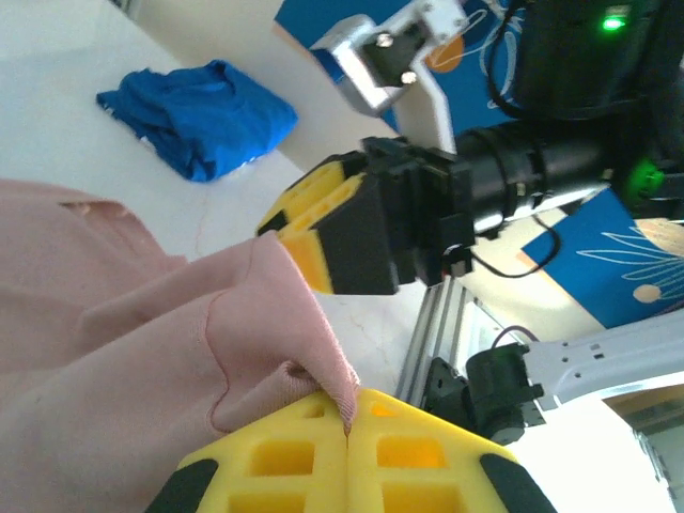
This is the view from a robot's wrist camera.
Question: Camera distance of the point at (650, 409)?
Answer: The camera sees the point at (650, 409) at a depth of 90.4 cm.

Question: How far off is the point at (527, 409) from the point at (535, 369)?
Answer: The Euclidean distance from the point at (535, 369) to the point at (527, 409) measures 4.1 cm.

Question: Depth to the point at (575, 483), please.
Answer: From where the picture was taken, the point at (575, 483) is about 62.4 cm away.

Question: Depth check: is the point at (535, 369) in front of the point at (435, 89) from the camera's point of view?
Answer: no

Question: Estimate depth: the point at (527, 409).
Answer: The distance from the camera to the point at (527, 409) is 41.4 cm.

